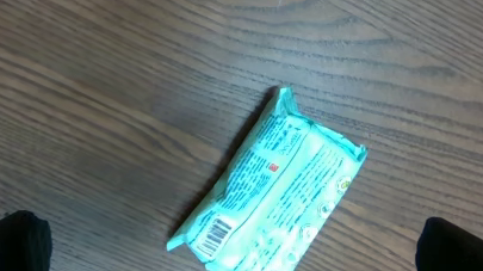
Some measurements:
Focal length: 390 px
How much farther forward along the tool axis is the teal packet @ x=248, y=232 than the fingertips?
Approx. 4.4 inches.

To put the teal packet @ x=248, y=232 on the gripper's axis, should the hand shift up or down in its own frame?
Move down.

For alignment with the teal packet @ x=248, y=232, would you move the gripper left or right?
Should be right.

